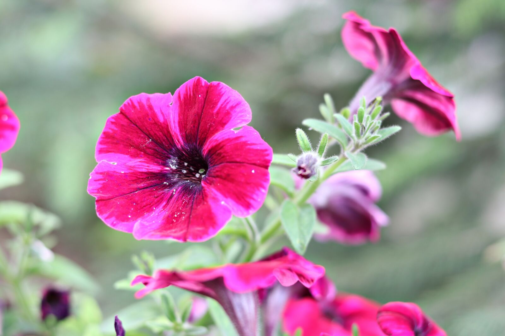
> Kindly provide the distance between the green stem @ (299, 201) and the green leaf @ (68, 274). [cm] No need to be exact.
12 cm.
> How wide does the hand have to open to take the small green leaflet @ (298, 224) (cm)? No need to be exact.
1 cm.
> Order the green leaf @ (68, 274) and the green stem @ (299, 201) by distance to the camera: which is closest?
The green stem.
